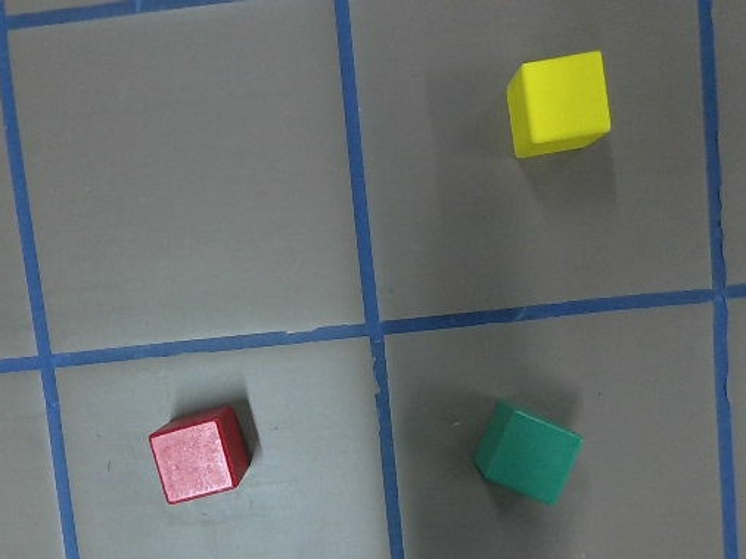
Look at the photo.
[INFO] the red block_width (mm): 64
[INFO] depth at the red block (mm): 450
